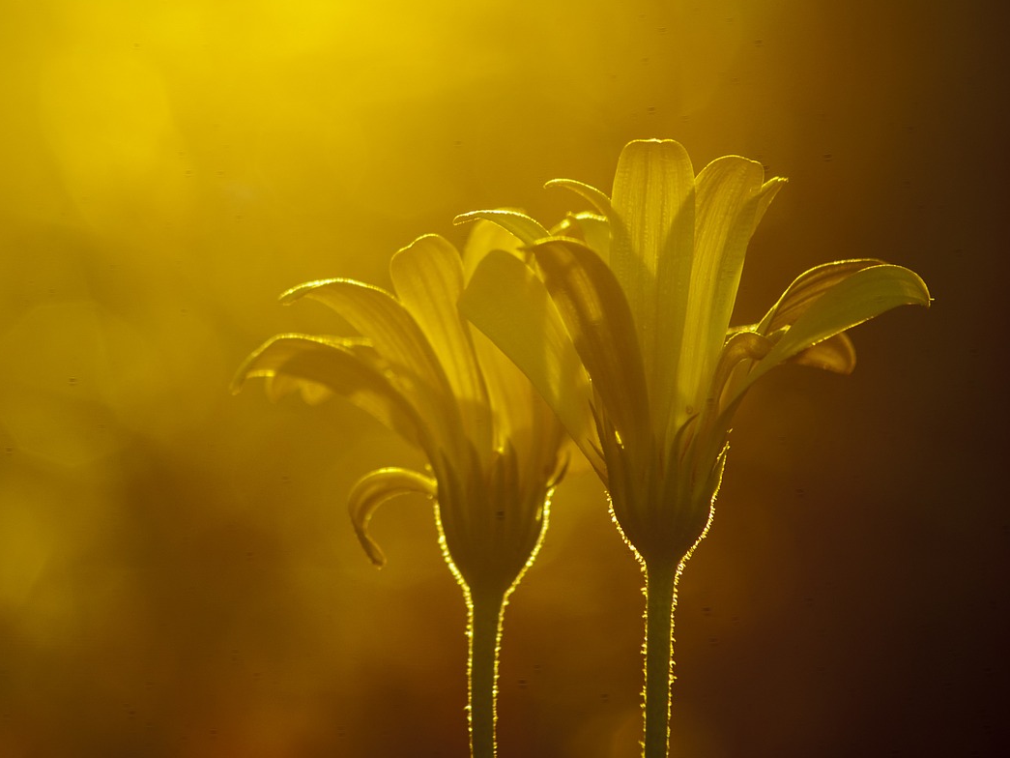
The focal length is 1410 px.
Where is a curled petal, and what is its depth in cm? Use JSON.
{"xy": [529, 335], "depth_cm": 13.6}
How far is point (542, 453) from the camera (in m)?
0.147
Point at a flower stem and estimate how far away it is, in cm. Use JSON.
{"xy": [483, 669], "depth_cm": 13.9}
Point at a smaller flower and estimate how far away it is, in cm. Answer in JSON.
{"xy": [443, 422], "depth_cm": 14.6}
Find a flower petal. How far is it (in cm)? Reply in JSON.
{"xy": [656, 259], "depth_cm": 13.9}
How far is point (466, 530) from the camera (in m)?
0.145
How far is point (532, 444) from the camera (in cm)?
14.7
